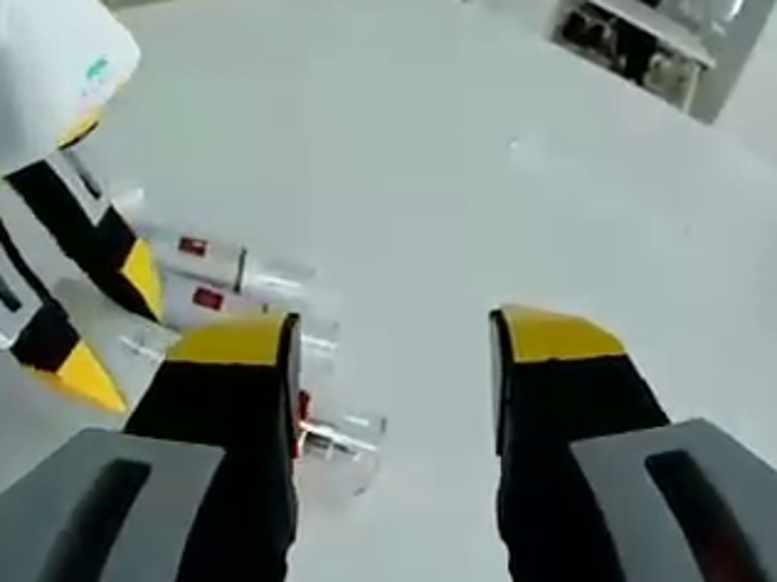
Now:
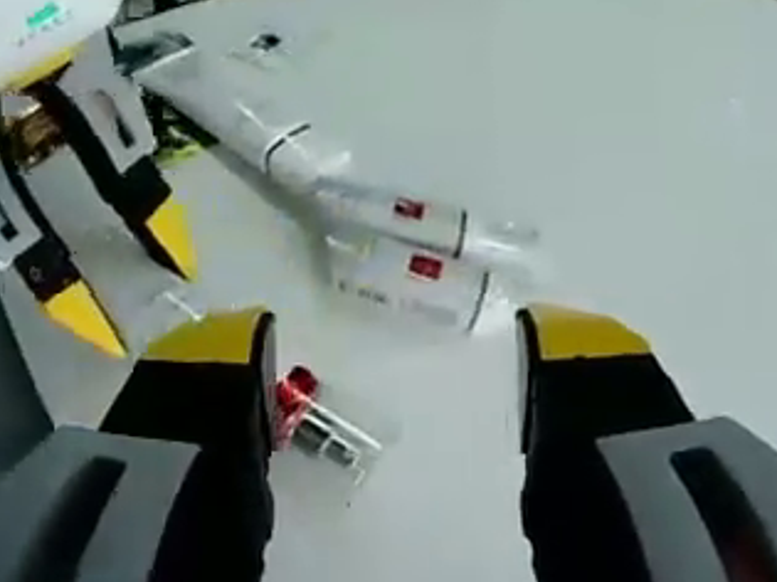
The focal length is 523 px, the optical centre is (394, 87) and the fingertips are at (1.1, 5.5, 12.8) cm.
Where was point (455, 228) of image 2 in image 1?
[233, 264]
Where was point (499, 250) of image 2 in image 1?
[279, 285]
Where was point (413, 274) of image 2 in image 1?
[198, 308]
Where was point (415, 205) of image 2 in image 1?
[200, 243]
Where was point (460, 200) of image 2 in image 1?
[242, 239]
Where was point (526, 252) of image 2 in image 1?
[307, 288]
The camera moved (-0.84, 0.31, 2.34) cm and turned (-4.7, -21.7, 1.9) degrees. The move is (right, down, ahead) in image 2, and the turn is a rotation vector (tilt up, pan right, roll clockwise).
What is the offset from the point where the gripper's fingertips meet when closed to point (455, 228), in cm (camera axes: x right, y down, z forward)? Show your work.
Match in image 1: (233, 264)
Lens distortion: too large to triangulate
Estimated depth ≈ 25.5 cm
Right of the camera ≈ 3.0 cm
Down from the camera ≈ 7.1 cm
From the fingertips = (right, down, depth) - fingertips = (3.0, 7.1, 25.5) - (1.1, 5.5, 12.8) = (1.9, 1.6, 12.7) cm
Would the fingertips close on that exact spot? no
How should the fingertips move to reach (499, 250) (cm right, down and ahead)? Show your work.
Match in image 1: (279, 285)
Lens distortion: too large to triangulate
Estimated depth ≈ 24.9 cm
Right of the camera ≈ 5.3 cm
Down from the camera ≈ 8.2 cm
From the fingertips = (right, down, depth) - fingertips = (5.3, 8.2, 24.9) - (1.1, 5.5, 12.8) = (4.2, 2.7, 12.1) cm
Would the fingertips close on that exact spot? no
